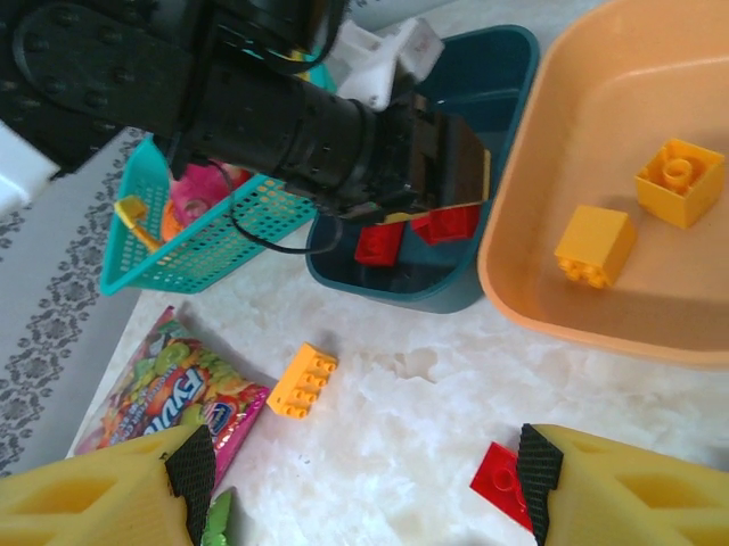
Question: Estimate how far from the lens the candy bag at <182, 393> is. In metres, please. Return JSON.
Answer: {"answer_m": 0.448}

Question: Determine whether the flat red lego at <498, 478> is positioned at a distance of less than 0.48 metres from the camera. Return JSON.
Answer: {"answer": true}

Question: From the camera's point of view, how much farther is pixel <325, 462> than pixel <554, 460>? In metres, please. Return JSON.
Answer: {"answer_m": 0.293}

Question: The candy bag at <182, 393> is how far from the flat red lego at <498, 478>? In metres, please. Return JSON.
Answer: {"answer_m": 0.319}

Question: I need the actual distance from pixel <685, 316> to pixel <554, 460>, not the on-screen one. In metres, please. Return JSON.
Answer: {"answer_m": 0.240}

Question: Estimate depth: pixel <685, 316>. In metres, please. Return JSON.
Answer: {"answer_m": 0.260}

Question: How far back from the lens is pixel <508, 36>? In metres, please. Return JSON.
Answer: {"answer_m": 0.357}

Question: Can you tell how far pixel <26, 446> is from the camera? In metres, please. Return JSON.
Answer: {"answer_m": 0.635}

